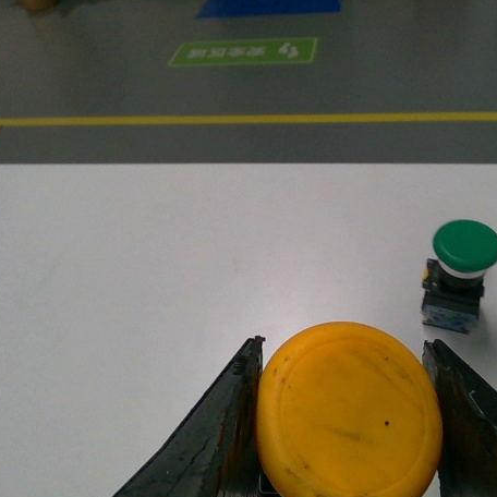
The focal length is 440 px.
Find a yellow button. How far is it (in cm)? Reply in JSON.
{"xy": [348, 416], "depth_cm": 7.9}
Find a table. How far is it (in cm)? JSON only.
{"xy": [111, 262], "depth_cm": 36.7}
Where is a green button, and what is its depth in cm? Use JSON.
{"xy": [461, 276], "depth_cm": 24.8}
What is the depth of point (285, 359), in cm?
8.5
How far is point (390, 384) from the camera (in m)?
0.08
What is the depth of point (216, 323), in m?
0.32
